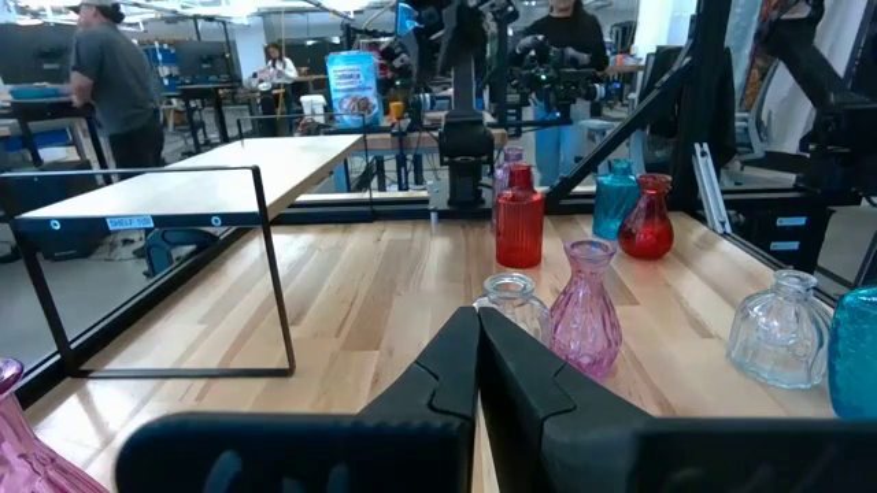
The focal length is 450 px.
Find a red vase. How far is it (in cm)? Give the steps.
Location: (647, 226)
Opposite edges: (646, 174), (646, 258)
Apparent size = 258 - 174 = 84 px
Real size ≈ 10.7 cm
Distance = focal length · real size / apparent size = 450 · 10.7 / 84 = 57.3 cm
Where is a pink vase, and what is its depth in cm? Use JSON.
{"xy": [37, 471], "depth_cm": 17.3}
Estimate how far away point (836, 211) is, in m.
0.735
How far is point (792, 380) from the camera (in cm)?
34.0
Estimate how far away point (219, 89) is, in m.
3.394
